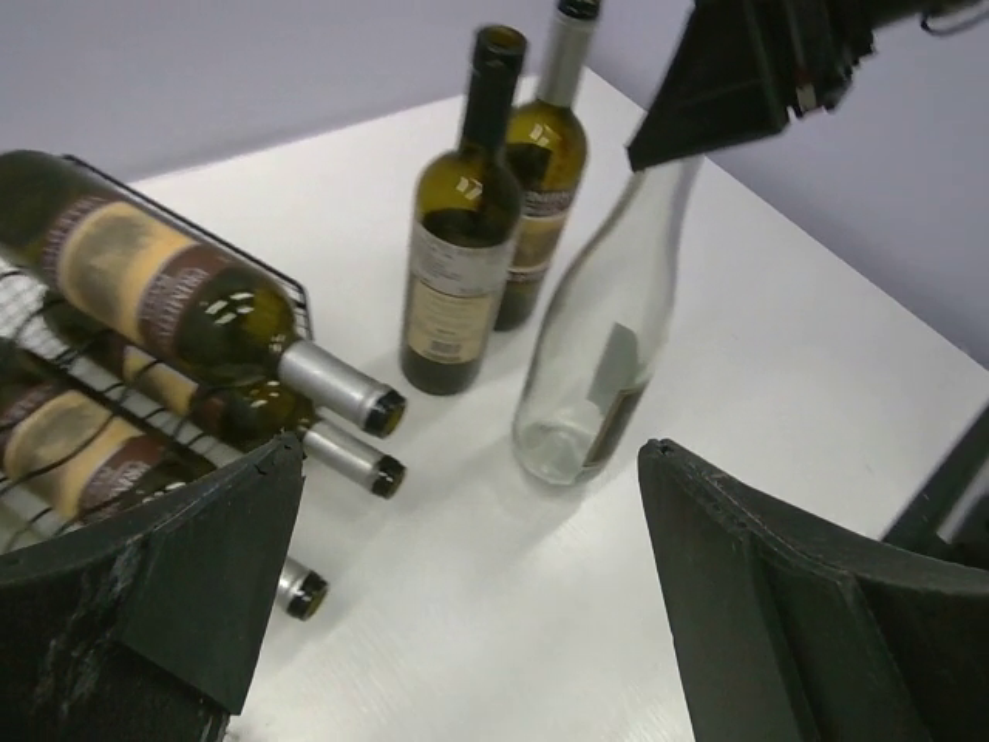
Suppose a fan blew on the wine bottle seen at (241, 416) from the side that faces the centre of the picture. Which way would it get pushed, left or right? left
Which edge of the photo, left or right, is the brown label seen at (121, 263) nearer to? left
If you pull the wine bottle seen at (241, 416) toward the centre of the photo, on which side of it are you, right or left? right
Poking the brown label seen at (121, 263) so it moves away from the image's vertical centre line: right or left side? right
